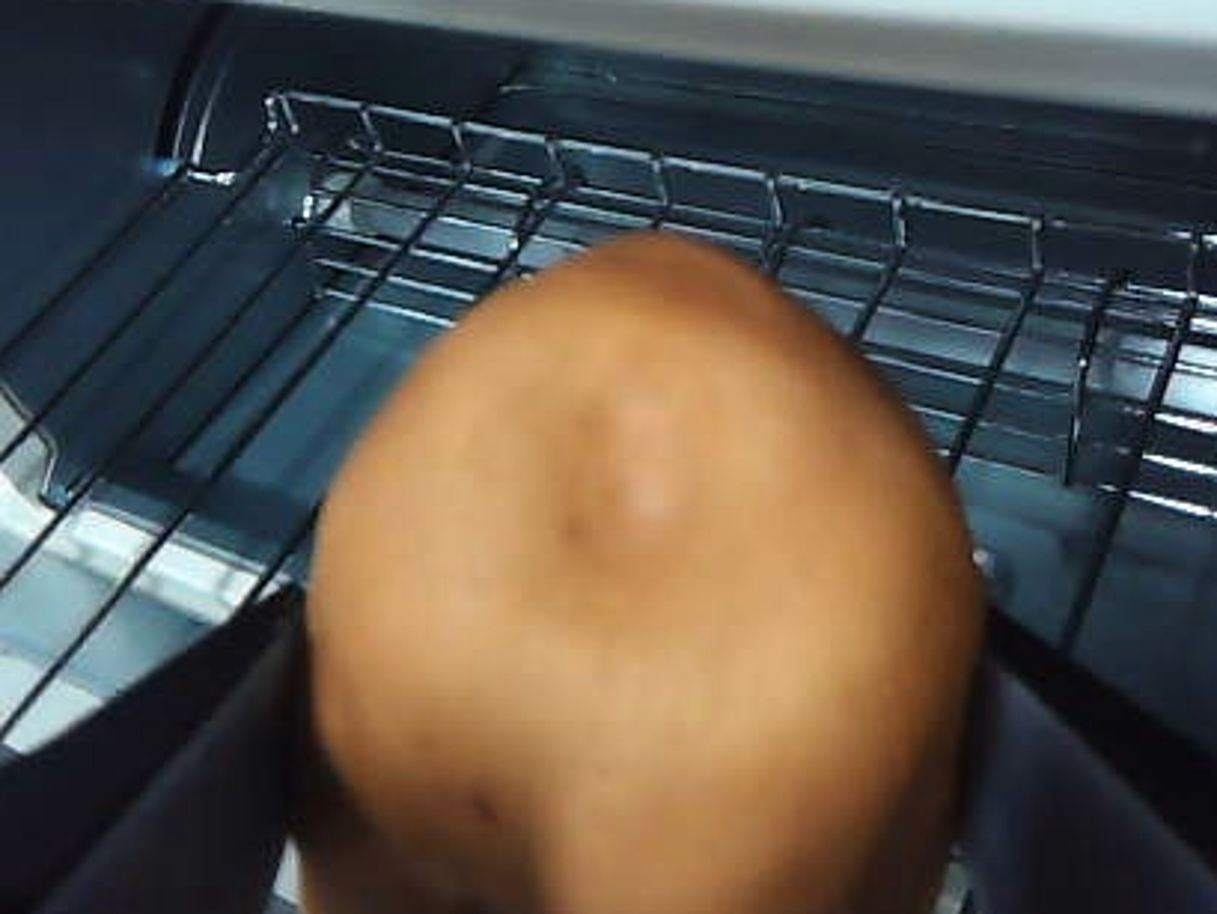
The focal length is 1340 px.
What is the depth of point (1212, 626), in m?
0.244
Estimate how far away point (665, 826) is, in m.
0.092
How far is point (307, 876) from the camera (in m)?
0.112
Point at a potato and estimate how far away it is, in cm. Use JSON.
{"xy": [635, 662], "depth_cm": 9.4}
